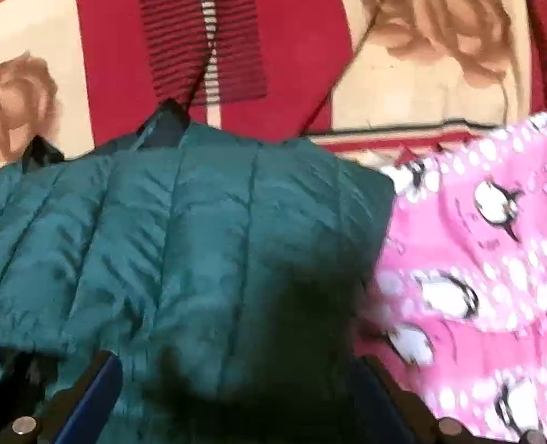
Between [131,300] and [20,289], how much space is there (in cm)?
6.6

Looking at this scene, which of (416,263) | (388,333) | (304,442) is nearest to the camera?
(304,442)

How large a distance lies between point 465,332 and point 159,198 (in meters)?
0.238

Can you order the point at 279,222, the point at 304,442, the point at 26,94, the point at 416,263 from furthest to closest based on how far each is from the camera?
the point at 26,94
the point at 416,263
the point at 279,222
the point at 304,442

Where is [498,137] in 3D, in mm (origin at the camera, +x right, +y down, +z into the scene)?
(210, -85, 256)

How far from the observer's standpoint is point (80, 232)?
0.585 feet

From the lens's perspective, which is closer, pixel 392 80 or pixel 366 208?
pixel 366 208

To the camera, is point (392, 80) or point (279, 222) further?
point (392, 80)

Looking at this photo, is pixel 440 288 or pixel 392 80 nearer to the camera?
pixel 440 288

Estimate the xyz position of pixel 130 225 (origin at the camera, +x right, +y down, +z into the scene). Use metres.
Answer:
(-0.085, 0.001, 0.189)

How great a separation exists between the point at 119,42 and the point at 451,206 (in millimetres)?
335

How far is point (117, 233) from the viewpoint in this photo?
0.184 meters

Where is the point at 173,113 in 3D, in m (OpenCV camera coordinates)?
(-0.083, -0.096, 0.272)

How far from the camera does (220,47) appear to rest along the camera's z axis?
0.918 ft

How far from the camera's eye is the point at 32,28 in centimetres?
25.1

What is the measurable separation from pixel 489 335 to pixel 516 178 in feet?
0.447

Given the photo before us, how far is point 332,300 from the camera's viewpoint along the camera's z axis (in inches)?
6.65

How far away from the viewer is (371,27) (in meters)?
0.288

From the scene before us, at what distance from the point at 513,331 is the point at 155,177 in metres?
0.294

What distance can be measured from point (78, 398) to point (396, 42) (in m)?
0.365

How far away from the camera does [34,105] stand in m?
0.278

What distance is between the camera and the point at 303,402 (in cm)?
13.9

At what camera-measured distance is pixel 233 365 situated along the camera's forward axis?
0.472 feet
